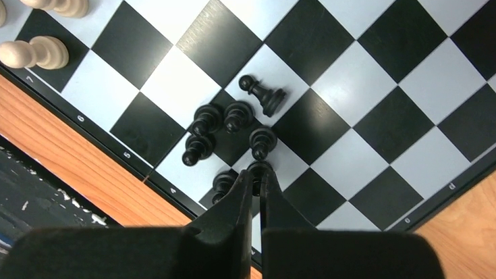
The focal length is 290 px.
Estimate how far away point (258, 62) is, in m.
0.147
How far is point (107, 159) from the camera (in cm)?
18.6
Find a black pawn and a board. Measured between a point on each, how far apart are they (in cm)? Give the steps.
Black pawn: at (270, 96), depth ~ 14.0 cm
Board: at (411, 63), depth ~ 14.4 cm
Difference across the image ~ 7.2 cm
Depth difference = 14.4 - 14.0 = 0.4 cm
Distance = sqrt(difference across the image**2 + depth difference**2) = sqrt(7.2**2 + 0.4**2) = 7.2 cm
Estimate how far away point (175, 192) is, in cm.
17.4
